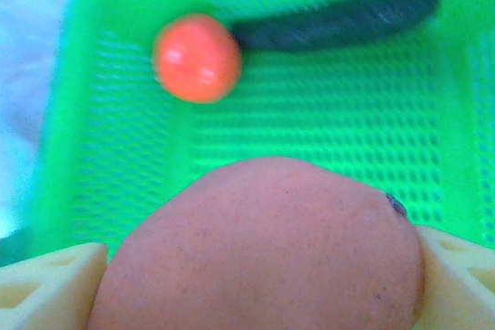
Q1. To centre the dark green cucumber in a zoomed-in view, which direction should the image itself be dragged, left or right?
A1. Left

Q2. Would a person facing the camera need to reach to their left to get the green basket at pixel x=418, y=114?
A2. Yes

Q3. Reading the photo row by row from the top, which of the dark green cucumber or the potato would you reach first?
A3. The dark green cucumber

Q4. Suppose the dark green cucumber gets carried past the red tomato at pixel x=198, y=55 to its far side. Would it go left or right across the image?
A4. Left

Q5. Which border of the image, right or left, is farther from the green basket at pixel x=418, y=114?
A5. Left

Q6. Going from the top of the image toward the bottom, which do you get to later: the potato or the dark green cucumber?
A6. The potato

